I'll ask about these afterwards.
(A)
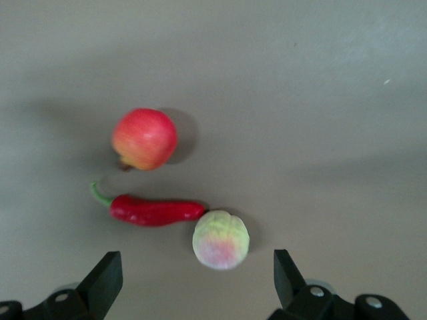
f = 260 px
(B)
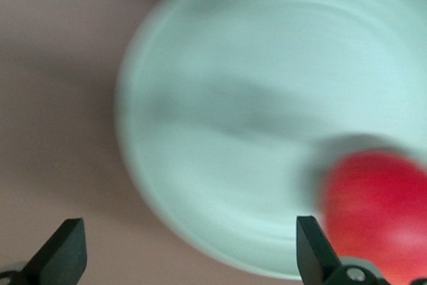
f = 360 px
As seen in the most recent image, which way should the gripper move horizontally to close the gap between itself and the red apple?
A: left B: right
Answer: B
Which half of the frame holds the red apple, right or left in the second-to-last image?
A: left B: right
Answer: A
